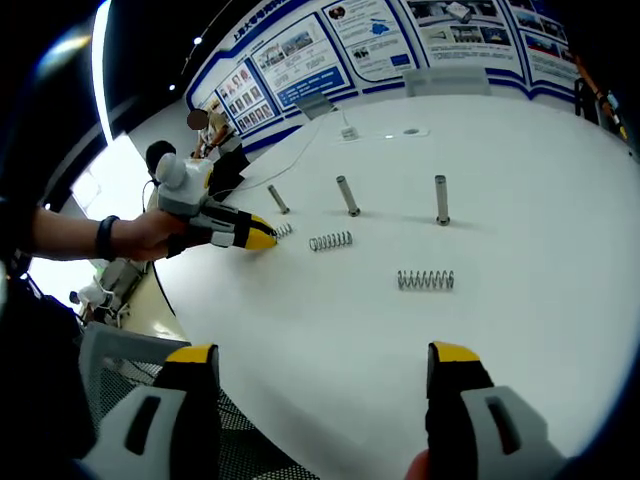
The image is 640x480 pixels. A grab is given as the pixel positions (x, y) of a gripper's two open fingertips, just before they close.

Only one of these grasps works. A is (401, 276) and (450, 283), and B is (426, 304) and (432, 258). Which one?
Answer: B

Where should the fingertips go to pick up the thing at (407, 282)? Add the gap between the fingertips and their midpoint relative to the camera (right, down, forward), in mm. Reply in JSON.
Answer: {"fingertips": [[424, 296], [427, 265]], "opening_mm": 32, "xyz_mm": [91, 29, 171]}

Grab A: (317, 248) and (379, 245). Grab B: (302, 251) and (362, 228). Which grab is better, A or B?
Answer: B

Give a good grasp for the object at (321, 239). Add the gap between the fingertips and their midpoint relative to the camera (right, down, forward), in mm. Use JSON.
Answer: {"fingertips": [[304, 245], [362, 235]], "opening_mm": 79, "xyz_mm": [10, -8, 259]}

